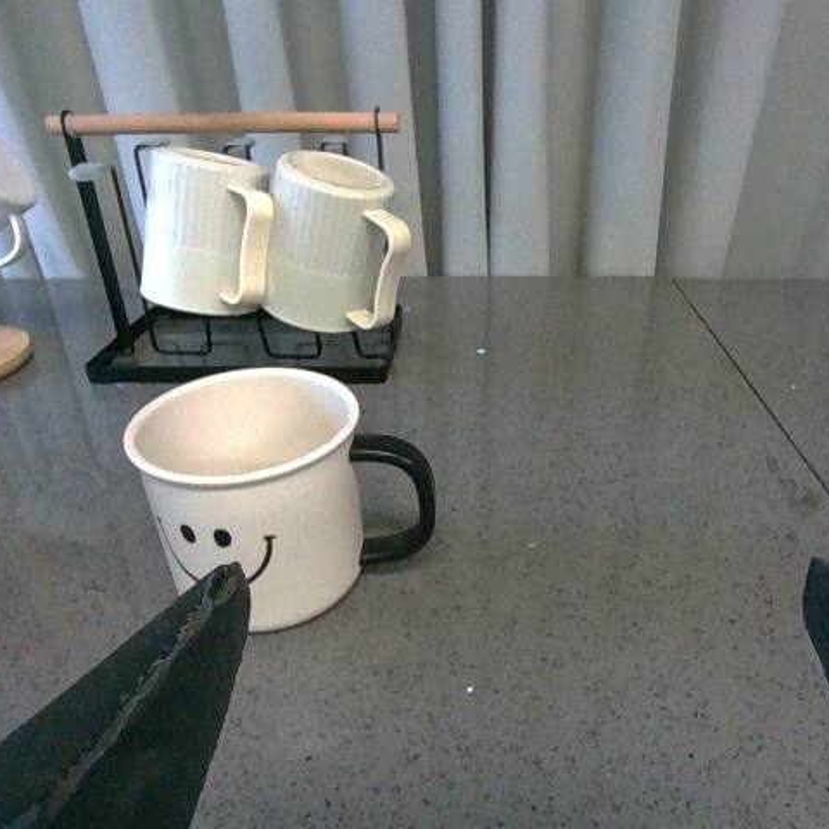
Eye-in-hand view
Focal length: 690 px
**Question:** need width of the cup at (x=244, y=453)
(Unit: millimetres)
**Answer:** 109

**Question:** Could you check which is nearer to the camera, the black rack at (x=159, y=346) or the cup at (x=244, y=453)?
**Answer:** cup

